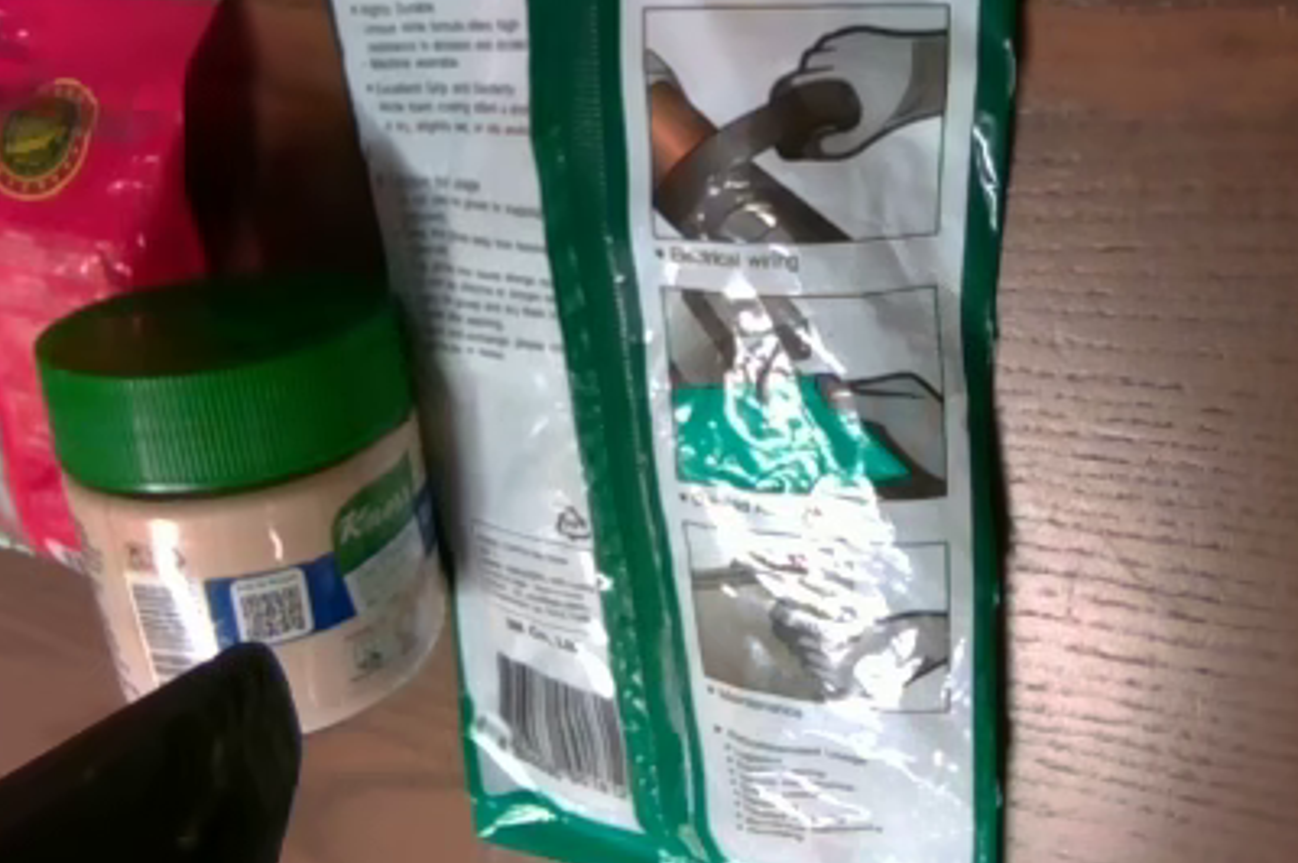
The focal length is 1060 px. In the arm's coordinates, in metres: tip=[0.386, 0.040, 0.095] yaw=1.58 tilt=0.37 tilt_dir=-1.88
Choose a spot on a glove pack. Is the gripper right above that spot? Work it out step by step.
Glove pack: at (744, 332)
Going straight down, the gripper lands at: (1003, 349)
Offset right in the picture: about -0.042 m
Offset up in the picture: about 0.004 m
Picture right, in the arm's axes = (cos(yaw), sin(yaw)) = (cos(1.58), sin(1.58)) = (-0.009, 1.000)
Picture up, in the arm's axes = (-sin(yaw), cos(yaw)) = (-1.000, -0.009)
Move = offset right * picture right + offset up * picture up = -0.042 * (-0.009, 1.000) + 0.004 * (-1.000, -0.009) = (-0.004, -0.042) m
Goal = tip + move = (0.386, 0.040) + (-0.004, -0.042) = (0.382, -0.002) m
Distance to move = sqrt((-0.004)^2 + (-0.042)^2) = 0.042 m
Lined up (within 0.02 m)? 0.042 >= 0.02, so no
